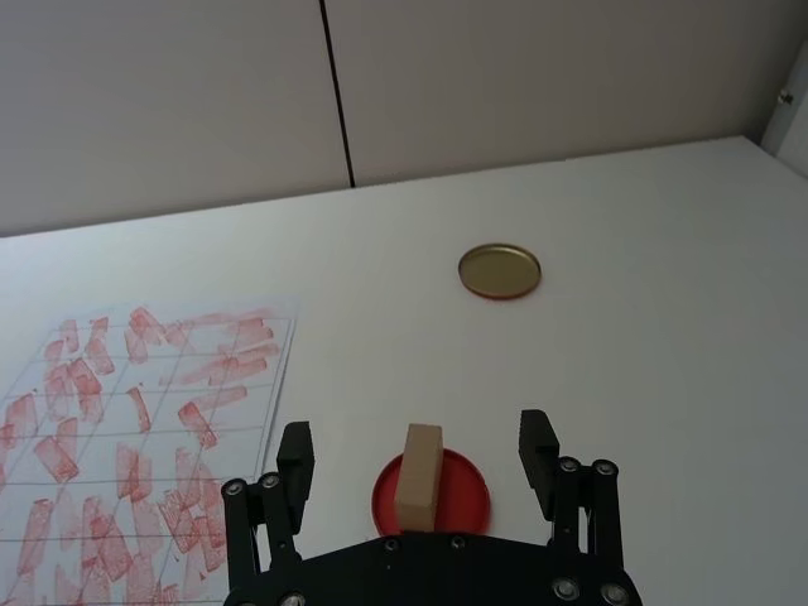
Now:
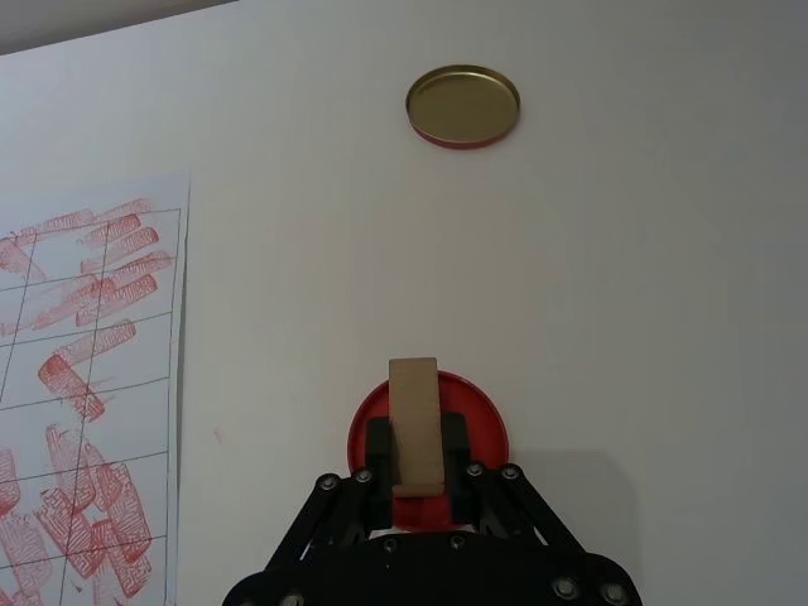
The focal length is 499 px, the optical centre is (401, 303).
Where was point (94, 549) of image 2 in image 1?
[192, 535]
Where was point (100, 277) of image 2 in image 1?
[229, 356]
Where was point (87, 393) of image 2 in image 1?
[207, 430]
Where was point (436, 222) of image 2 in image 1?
[468, 347]
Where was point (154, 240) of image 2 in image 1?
[270, 336]
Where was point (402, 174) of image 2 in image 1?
[449, 312]
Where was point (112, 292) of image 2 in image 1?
[236, 366]
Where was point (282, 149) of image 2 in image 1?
[367, 287]
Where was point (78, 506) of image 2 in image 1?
[187, 504]
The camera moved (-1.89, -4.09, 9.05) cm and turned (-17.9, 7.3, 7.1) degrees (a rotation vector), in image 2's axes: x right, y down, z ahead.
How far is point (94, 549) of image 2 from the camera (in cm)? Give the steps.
Same point in image 1: (192, 535)
Lens distortion: small
With the camera's turn undone = (192, 535) rotated by (17.9, -7.3, -7.1) degrees = (158, 399)
Shift in y = 399 − 549 = -150 px
Pixels from centre = 399 − 303 = 96 px
Depth = (focal length × move down − pixels from centre × move ahead) ÷ shift = (499 × (-4.09) − 96 × 9.05) ÷ (-150) = (-2040.91 − 868.8) ÷ (-150) = -2909.71 ÷ (-150) = 19.4 cm
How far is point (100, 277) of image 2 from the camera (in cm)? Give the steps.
Same point in image 1: (229, 356)
Lens distortion: small
With the camera's turn undone = (229, 356) rotated by (17.9, -7.3, -7.1) degrees = (150, 224)
Shift in y = 224 − 277 = -53 px
Pixels from centre = 224 − 303 = -79 px
Depth = (focal length × move down − pixels from centre × move ahead) ÷ shift = (499 × (-4.09) − (-79) × 9.05) ÷ (-53) = (-2040.91 − (-714.95)) ÷ (-53) = -1325.96 ÷ (-53) = 25.0 cm
